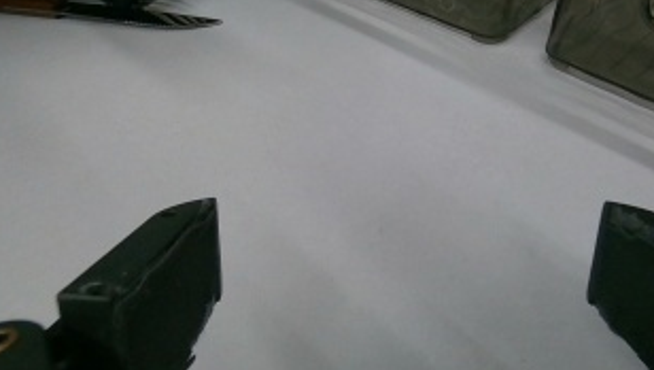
Q1. Using depth, how far is the spot at x=623, y=264 from the spot at x=289, y=73?
A1. 17.3 centimetres

Q2. Has the spot at x=627, y=115 got more than 13 centimetres of space between it and the camera?
A2. Yes

Q3. Tell me the distance from the camera to the spot at x=69, y=162.
A3. 20.1 centimetres

Q4. Is the spot at x=506, y=203 less than 8 centimetres away from where the picture was taken?
A4. No

